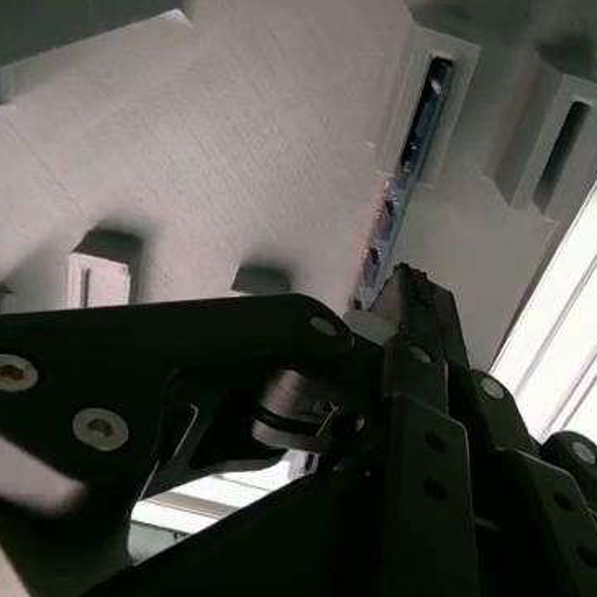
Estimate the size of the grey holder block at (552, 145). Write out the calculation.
Physical size ≈ 3.5 cm
Endpoints: (533, 201), (576, 76)
Apparent size = √((576 - 533)² + (201 - 76)²) = 132 px
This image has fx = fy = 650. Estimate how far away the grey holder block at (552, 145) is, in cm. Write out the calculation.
Distance = focal length · physical size / apparent size = 650 · 3.5 / 132 = 17.2 cm
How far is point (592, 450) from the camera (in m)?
0.128
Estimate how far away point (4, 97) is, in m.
0.175
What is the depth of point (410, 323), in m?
0.135
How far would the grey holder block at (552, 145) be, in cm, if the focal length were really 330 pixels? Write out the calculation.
Distance = focal length · physical size / apparent size = 330 · 3.5 / 132 = 8.8 cm
